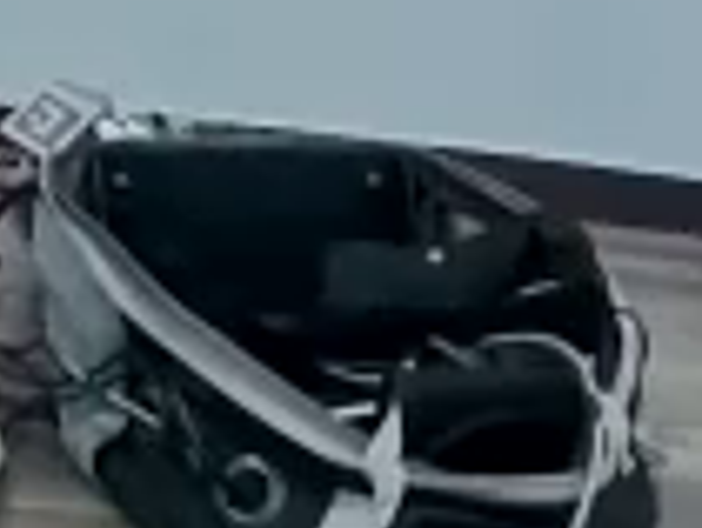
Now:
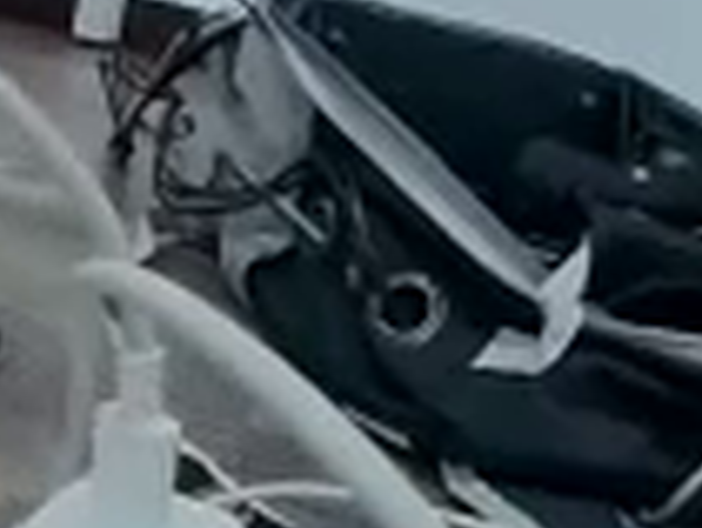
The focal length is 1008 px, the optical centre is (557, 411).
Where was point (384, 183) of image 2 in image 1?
[202, 384]
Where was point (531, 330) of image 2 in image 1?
[363, 494]
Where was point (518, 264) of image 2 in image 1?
[338, 439]
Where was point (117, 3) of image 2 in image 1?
out of view
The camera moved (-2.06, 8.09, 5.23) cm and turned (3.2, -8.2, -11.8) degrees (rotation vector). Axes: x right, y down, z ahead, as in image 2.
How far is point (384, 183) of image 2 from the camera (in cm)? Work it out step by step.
Same point in image 1: (202, 384)
Lens distortion: too large to triangulate
Depth by eye ~ 40.8 cm
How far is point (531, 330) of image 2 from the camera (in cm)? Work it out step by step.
Same point in image 1: (363, 494)
Lens distortion: small
Without the rotation = (363, 494) rotated by (-3.2, 8.2, 11.8) degrees = (490, 522)
Shift in y = 522 - 330 = 192 px
Pixels from centre = 522 - 411 = 111 px
Depth = (focal length * move down - pixels from centre * move ahead) / shift = (1008 * 8.09 - 111 * 5.23) / 192 = (8154.72 - 580.53) / 192 = 7574.19 / 192 = 39.4 cm
